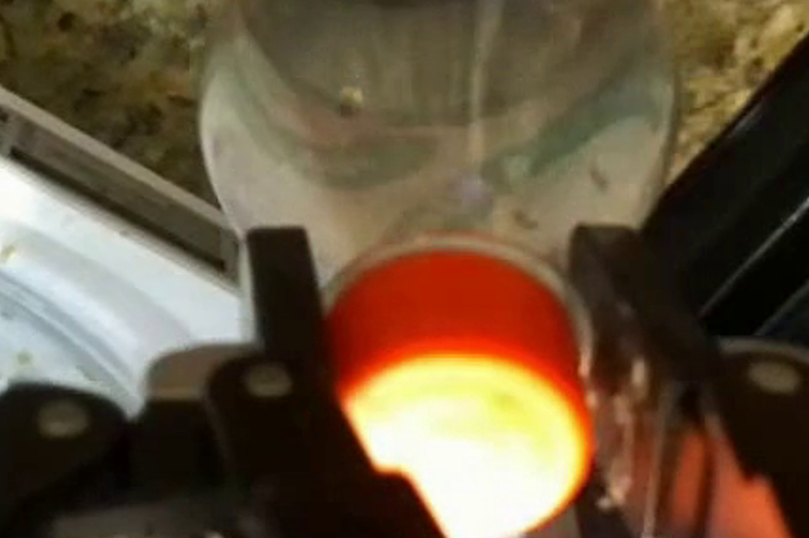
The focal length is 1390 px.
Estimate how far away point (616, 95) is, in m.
0.196
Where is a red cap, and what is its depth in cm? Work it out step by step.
Position in the image: (446, 322)
Opposite edges: (432, 249), (498, 537)
Span in the image = √((498 - 432)² + (537 - 249)²) = 295 px
Physical span ≈ 3.4 cm
Distance from the camera = focal length × physical span / span in the image = 1390 × 3.4 / 295 = 16.0 cm
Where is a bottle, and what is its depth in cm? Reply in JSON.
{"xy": [438, 95], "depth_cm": 19.6}
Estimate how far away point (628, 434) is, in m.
0.148
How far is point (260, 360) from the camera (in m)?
0.129
